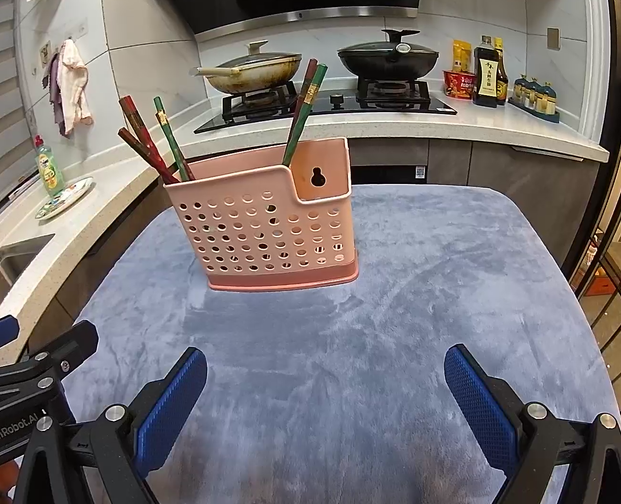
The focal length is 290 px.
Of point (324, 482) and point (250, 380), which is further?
point (250, 380)

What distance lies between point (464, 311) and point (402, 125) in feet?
1.694

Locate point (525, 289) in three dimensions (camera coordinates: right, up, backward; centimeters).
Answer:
(24.6, -4.0, -27.1)

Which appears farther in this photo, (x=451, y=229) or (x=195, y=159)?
(x=195, y=159)

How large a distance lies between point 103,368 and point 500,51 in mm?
1393

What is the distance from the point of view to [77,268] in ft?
1.369

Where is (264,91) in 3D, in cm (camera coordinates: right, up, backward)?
(-16.4, 56.3, -91.3)

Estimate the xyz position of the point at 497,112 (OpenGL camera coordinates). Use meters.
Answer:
(0.599, 0.467, -0.741)

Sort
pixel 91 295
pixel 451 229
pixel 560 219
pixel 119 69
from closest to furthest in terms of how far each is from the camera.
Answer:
pixel 451 229 → pixel 91 295 → pixel 119 69 → pixel 560 219

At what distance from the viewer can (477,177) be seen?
0.695 metres

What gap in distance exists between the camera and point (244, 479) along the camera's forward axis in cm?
17.4

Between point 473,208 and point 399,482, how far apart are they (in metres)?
0.397

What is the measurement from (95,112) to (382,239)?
2.962ft

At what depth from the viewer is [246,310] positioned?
0.317 meters

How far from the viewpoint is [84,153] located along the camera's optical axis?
28.89 inches

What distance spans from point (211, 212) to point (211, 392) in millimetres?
173

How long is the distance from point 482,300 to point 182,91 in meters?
1.189

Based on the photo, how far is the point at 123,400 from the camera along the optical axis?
236 millimetres

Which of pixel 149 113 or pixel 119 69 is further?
pixel 149 113

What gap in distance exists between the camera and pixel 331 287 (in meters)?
0.324

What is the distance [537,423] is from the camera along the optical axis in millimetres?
53

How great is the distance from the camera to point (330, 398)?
22.3 centimetres

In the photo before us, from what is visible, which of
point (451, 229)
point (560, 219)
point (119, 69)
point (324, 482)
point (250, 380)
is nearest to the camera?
point (324, 482)
